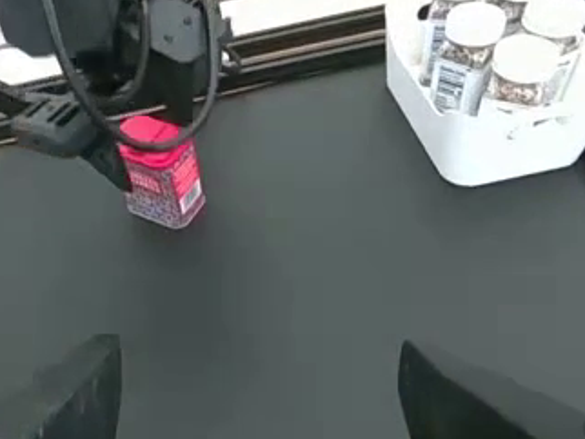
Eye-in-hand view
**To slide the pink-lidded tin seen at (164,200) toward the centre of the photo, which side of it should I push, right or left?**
Left

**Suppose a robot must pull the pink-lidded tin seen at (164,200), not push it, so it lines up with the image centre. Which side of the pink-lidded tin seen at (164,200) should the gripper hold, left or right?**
Right

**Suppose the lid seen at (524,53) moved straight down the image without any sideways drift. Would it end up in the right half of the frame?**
Yes

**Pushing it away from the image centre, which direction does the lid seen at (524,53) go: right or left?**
Right

